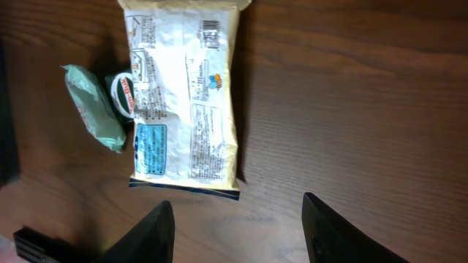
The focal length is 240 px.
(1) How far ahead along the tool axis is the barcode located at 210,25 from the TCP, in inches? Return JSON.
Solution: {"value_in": 6.2}
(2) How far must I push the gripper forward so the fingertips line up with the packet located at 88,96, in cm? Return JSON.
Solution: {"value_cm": 20.5}
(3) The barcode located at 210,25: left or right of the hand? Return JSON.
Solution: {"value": "left"}
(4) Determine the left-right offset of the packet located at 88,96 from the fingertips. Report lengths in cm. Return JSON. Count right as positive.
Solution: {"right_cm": -17.5}
